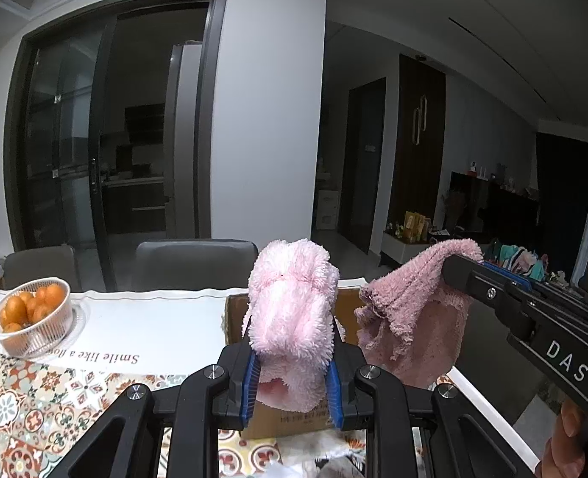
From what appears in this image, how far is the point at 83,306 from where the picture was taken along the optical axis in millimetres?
498

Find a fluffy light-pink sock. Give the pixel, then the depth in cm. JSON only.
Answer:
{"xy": [291, 308], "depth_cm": 9.1}

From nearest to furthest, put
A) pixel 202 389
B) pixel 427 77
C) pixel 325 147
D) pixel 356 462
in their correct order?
pixel 202 389 → pixel 356 462 → pixel 427 77 → pixel 325 147

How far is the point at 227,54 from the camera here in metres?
1.130

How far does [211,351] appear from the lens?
43.9 centimetres

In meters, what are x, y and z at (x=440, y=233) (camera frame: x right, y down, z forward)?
(1.557, -0.085, 2.472)

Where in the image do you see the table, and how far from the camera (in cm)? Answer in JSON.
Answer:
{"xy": [146, 320], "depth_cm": 49.5}

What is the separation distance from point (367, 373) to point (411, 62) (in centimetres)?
305.4

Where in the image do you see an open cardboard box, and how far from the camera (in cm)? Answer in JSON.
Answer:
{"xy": [289, 420], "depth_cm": 26.3}

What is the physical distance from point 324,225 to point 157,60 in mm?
3349

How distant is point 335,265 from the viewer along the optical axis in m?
2.717

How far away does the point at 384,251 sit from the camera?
260.9 cm

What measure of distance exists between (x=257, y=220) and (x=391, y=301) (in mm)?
1385

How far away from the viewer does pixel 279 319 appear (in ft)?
0.287

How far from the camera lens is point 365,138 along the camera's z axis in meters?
3.030

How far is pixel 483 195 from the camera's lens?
2.729 m

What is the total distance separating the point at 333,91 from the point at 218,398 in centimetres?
409.5

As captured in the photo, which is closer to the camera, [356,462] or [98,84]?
[356,462]

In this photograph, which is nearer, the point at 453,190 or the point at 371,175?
the point at 453,190

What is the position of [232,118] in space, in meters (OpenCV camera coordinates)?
(-0.327, -0.647, 1.268)
